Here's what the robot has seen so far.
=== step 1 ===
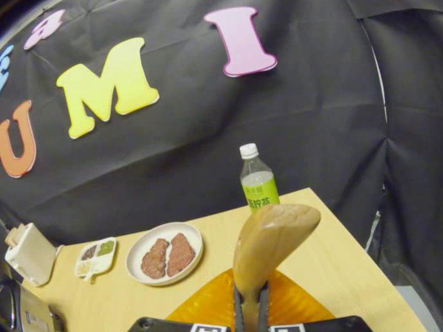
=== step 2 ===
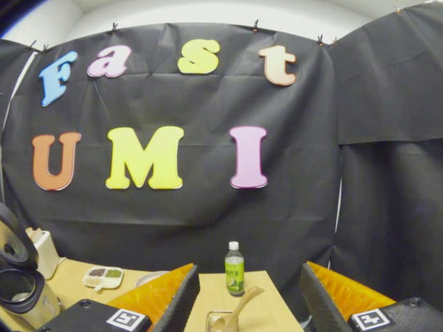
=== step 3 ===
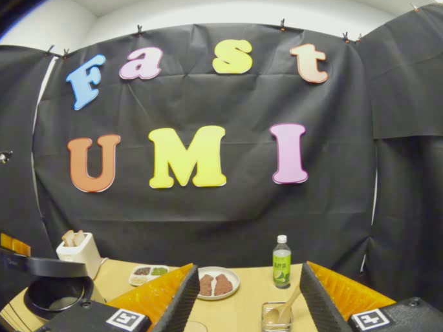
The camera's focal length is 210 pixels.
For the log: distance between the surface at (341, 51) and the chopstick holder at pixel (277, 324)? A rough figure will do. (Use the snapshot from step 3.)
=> about 151 cm
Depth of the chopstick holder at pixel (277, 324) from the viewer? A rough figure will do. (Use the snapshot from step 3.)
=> about 34 cm
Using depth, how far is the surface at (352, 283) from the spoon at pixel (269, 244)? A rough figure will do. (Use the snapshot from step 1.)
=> about 29 cm
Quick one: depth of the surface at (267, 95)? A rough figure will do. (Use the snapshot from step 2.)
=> about 98 cm
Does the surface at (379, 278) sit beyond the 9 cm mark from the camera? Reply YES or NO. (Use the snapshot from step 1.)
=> YES
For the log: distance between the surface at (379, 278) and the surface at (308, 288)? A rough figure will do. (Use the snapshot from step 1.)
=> about 12 cm
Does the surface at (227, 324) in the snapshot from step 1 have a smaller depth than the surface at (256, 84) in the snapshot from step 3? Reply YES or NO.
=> YES
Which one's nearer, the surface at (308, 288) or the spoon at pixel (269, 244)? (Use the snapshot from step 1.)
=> the spoon at pixel (269, 244)
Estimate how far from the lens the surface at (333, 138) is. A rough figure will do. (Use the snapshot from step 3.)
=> about 91 cm
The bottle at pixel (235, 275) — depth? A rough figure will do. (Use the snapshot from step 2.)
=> about 58 cm
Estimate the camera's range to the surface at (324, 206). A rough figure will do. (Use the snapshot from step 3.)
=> about 89 cm
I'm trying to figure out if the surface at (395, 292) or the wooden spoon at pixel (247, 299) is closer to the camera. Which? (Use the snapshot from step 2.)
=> the wooden spoon at pixel (247, 299)
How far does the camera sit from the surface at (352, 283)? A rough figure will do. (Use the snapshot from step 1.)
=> about 23 cm
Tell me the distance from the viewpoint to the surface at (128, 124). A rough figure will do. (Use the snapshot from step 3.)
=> about 91 cm
